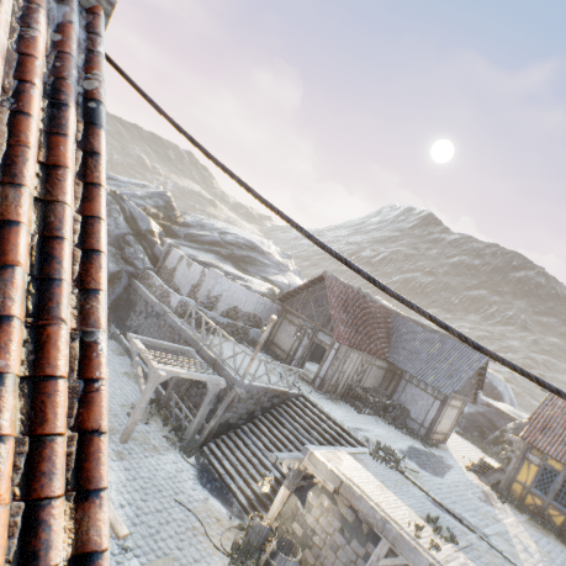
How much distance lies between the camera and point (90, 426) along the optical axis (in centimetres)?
171

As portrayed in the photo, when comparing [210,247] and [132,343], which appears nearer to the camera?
[132,343]

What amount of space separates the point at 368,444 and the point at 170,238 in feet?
85.7

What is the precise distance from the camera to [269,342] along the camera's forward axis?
25.0 metres

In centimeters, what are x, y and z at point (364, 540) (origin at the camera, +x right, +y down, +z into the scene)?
(235, 740, 1093)

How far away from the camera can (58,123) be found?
223 centimetres

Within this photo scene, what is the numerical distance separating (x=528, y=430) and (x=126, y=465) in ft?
59.5

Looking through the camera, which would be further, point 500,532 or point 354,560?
point 500,532

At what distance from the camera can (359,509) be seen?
36.8 ft

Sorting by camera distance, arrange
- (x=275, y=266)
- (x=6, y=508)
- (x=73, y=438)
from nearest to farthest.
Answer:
(x=6, y=508)
(x=73, y=438)
(x=275, y=266)

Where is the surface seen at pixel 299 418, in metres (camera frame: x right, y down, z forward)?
(0.78, 6.21, 17.79)

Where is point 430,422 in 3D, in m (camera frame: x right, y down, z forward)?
(8.43, 7.93, 21.55)

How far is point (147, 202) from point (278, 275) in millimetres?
13095

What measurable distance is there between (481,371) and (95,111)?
81.7 ft

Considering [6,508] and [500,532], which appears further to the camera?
[500,532]

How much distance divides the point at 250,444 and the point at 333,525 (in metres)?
5.68

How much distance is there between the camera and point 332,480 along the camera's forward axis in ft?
39.8

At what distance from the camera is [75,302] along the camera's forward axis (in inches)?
75.8

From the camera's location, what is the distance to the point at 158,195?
3637 cm

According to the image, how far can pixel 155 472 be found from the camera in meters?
13.8

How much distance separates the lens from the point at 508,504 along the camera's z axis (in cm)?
1732

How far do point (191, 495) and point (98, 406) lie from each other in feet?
45.1

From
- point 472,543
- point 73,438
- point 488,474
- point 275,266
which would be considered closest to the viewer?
point 73,438
